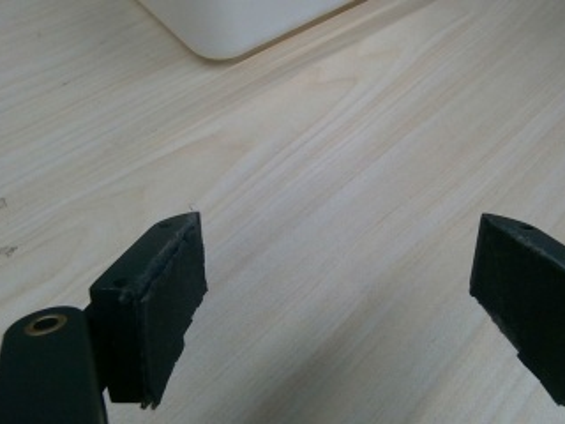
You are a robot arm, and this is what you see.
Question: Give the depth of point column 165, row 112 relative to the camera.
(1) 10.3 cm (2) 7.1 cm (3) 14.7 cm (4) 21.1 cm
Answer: (4) 21.1 cm

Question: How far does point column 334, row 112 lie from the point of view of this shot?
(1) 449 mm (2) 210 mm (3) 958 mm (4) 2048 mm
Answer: (2) 210 mm

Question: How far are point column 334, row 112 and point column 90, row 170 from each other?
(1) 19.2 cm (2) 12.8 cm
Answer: (2) 12.8 cm

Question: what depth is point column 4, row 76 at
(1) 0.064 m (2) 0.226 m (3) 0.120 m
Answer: (2) 0.226 m

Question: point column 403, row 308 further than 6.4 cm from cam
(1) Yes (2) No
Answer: (1) Yes

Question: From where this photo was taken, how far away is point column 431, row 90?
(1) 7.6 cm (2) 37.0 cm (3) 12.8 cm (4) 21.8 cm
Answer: (4) 21.8 cm

